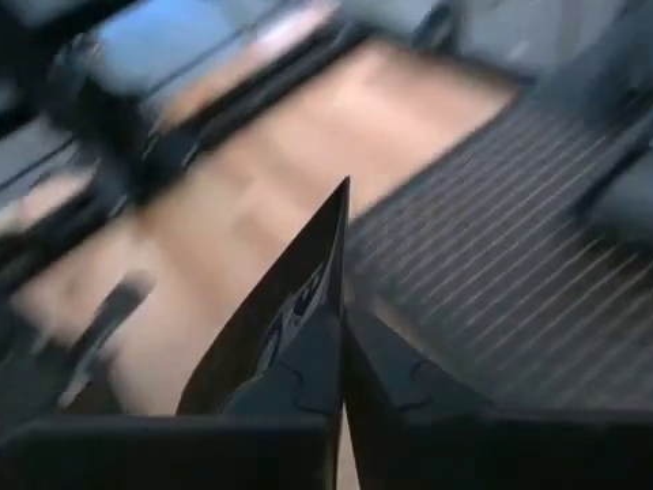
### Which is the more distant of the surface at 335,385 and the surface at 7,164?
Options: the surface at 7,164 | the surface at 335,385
the surface at 7,164

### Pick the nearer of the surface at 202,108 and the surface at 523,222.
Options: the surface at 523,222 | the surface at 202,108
the surface at 523,222

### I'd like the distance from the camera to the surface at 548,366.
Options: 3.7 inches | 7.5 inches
7.5 inches

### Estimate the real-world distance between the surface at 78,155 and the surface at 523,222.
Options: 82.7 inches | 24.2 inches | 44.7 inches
24.2 inches

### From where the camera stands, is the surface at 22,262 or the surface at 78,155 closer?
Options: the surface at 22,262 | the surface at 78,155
the surface at 22,262

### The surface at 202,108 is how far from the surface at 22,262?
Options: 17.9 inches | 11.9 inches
11.9 inches

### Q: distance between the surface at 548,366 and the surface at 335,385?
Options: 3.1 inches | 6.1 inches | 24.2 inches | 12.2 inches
6.1 inches

